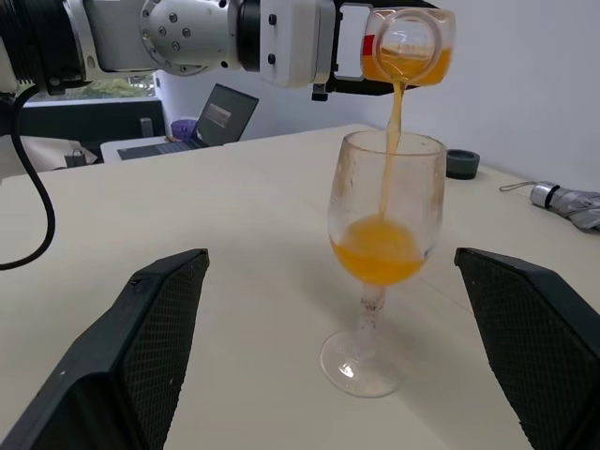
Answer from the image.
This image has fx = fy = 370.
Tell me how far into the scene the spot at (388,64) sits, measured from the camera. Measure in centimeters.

~22.7 cm.

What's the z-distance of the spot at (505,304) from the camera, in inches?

~3.2 in.

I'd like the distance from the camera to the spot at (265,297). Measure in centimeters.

~35.0 cm.

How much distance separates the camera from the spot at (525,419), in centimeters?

~7.2 cm.

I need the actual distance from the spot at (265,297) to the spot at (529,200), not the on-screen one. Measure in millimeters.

~452 mm.

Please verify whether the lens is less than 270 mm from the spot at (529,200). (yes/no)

No.

